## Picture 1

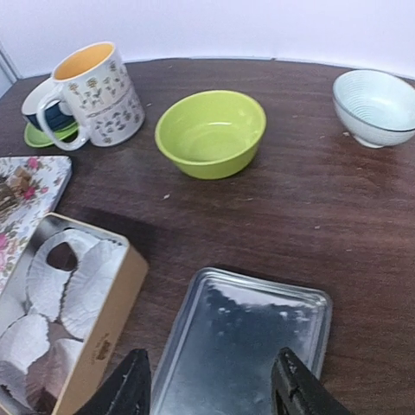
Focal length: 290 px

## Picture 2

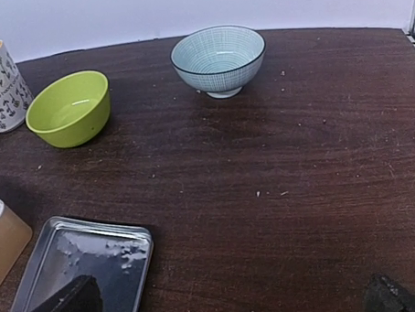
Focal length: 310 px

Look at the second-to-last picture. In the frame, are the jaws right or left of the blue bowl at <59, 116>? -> Right.
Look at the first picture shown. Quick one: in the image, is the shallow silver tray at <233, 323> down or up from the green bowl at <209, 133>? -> Down.
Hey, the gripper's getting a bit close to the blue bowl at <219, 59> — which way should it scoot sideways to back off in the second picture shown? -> Right.
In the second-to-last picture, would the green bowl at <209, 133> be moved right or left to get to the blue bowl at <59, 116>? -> Left.
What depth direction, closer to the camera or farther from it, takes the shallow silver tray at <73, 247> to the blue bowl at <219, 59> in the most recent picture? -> Farther.
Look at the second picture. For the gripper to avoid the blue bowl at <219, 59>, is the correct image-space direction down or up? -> Down.
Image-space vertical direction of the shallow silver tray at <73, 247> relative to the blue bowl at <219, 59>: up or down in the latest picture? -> Down.
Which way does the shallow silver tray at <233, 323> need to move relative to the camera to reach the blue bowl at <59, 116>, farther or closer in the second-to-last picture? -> Farther.
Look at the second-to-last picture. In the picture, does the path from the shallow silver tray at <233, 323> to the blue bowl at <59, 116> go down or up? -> Up.
